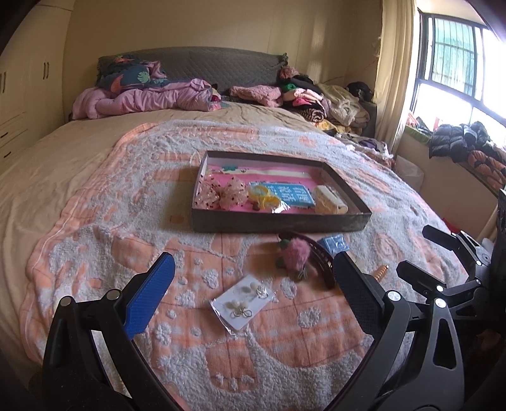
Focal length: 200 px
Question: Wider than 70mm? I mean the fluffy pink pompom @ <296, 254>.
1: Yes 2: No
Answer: 2

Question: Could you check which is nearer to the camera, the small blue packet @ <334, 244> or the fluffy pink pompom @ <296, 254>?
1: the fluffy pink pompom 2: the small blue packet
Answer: 1

